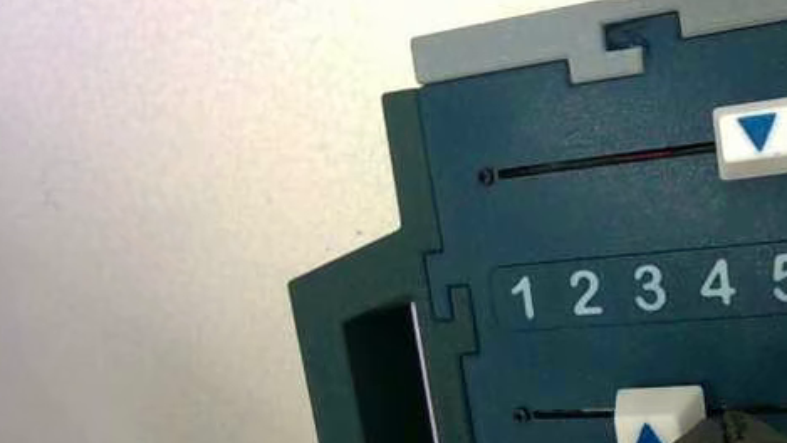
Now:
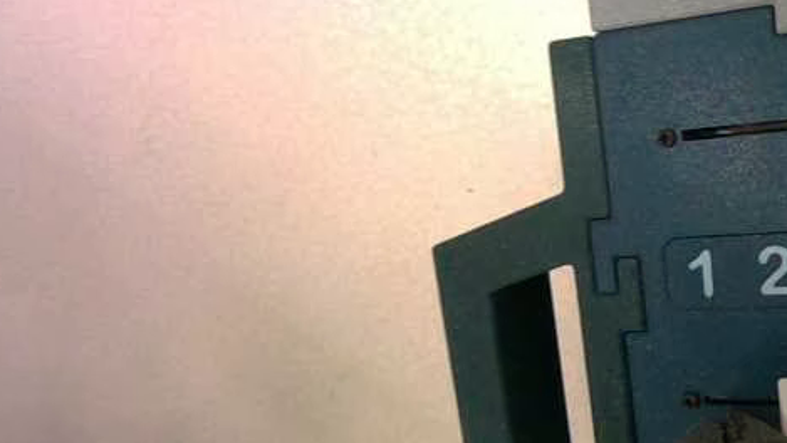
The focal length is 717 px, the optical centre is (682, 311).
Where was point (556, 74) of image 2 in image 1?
[388, 122]
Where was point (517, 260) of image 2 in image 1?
[363, 293]
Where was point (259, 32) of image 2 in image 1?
[156, 88]
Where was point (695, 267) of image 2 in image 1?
[517, 292]
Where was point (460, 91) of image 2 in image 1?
[347, 140]
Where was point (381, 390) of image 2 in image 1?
[280, 428]
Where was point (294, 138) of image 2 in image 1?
[192, 187]
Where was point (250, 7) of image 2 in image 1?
[148, 64]
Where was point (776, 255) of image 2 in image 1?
[584, 279]
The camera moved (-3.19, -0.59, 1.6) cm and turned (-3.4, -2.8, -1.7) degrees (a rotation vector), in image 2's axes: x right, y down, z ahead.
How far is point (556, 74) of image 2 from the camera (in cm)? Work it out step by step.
Match in image 1: (388, 122)
Lens distortion: small
With the camera's turn undone = (388, 122) rotated by (3.4, 2.8, 1.7) degrees = (430, 72)
Shift in x = 430 - 556 = -126 px
Pixels from centre = 430 - 682 = -252 px
Depth = (focal length * move right - pixels from centre * move ahead) / shift = (717 * (-3.19) - (-252) * 1.6) / (-126) = (-2287.23 - (-403.2)) / (-126) = -1884.03 / (-126) = 15.0 cm
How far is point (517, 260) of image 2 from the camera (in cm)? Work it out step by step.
Match in image 1: (363, 293)
Lens distortion: small
With the camera's turn undone = (363, 293) rotated by (3.4, 2.8, 1.7) degrees = (404, 242)
Shift in x = 404 - 517 = -113 px
Pixels from centre = 404 - 682 = -278 px
Depth = (focal length * move right - pixels from centre * move ahead) / shift = (717 * (-3.19) - (-278) * 1.6) / (-113) = (-2287.23 - (-444.8)) / (-113) = -1842.43 / (-113) = 16.3 cm
